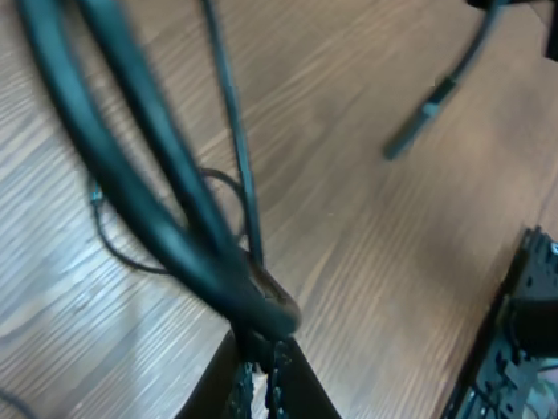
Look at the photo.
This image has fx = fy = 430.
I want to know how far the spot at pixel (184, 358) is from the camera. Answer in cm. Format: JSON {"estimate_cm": 36.2}
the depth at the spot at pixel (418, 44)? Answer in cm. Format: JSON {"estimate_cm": 60.5}
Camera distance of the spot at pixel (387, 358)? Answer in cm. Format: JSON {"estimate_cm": 44.7}
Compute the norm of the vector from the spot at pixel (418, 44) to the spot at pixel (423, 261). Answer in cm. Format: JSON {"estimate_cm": 31.2}
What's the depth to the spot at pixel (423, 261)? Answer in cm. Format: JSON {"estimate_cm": 50.2}
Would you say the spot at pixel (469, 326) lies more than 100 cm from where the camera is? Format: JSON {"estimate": false}
